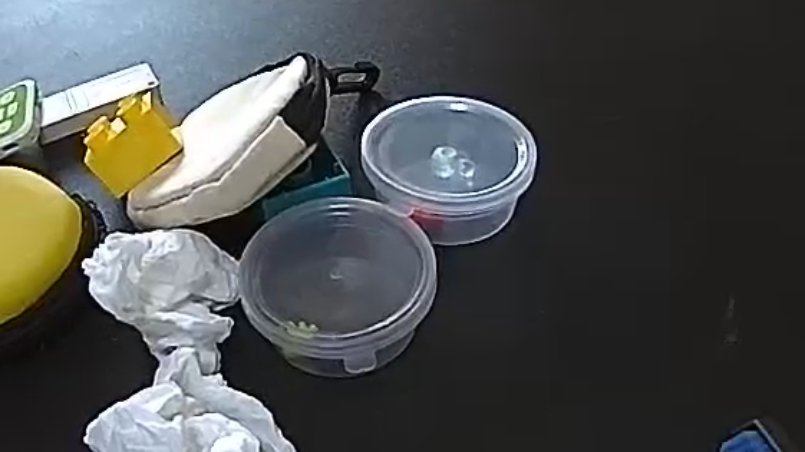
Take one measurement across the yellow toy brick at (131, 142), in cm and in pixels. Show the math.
Physical span ≈ 3.4 cm
Opposite edges: (92, 173), (167, 115)
Span in pixels = sqrt((167 - 92)^2 + (173 - 115)^2) = 95 px
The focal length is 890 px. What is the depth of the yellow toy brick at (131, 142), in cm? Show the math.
Distance = focal length * physical span / span in pixels = 890 * 3.4 / 95 = 31.9 cm
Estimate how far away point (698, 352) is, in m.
0.263
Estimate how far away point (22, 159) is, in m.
0.348
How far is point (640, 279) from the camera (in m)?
0.288
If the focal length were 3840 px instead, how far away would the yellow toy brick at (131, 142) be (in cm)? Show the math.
Distance = focal length * physical span / span in pixels = 3840 * 3.4 / 95 = 137.4 cm
